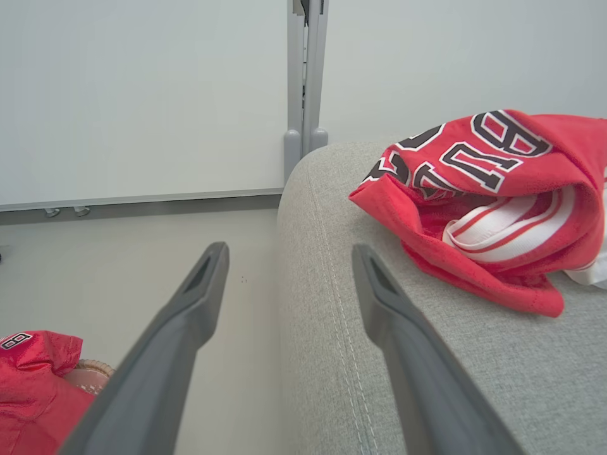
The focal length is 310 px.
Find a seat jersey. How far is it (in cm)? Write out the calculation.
Position in the image: (506, 189)
Endpoints: (508, 308), (526, 114)
Apparent size = √((526 - 508)² + (308 - 114)²) = 195 px
Real size ≈ 12.9 cm
Depth = focal length · real size / apparent size = 310 · 12.9 / 195 = 20.5 cm
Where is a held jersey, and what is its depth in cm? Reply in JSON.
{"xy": [0, 373], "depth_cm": 28.5}
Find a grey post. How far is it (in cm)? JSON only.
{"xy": [296, 93], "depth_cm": 68.0}
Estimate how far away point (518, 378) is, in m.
0.168
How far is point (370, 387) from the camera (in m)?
0.191
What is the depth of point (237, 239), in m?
0.787
